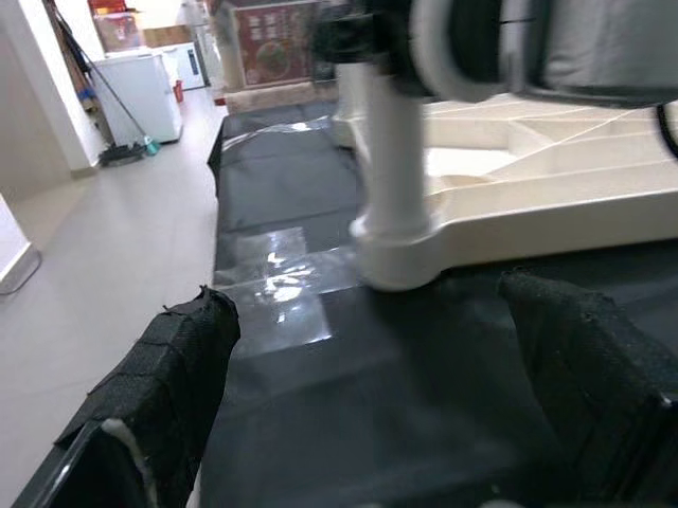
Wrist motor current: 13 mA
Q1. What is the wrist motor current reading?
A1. 13 mA

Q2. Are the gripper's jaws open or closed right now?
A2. Open

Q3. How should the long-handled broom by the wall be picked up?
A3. Grip it around its long thin handle and lift it gently away from the wall.

Q4. Estimate depth: the point at <397, 248>. Report lengths in inches. Number only.
A4. 10

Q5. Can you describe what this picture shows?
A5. A black-covered surface with clear tape on it and a large cream plastic structure on top is seen between two dark gripper fingers, with a pale tiled floor and a white appliance in the background.

